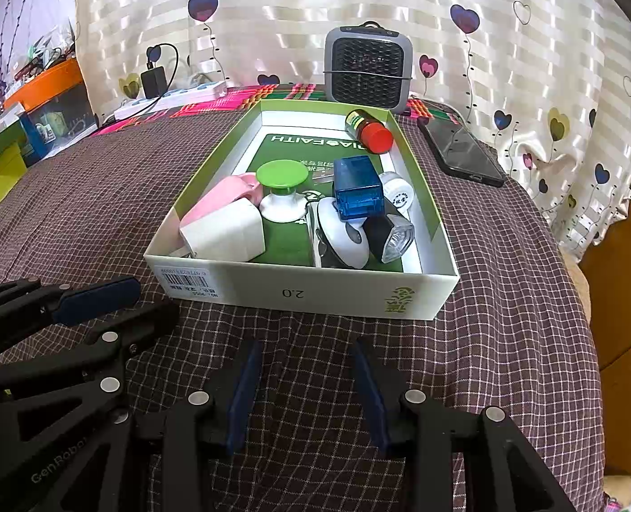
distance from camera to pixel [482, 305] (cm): 13.3
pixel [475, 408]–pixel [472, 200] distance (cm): 17.4
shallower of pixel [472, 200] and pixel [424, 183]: pixel [424, 183]
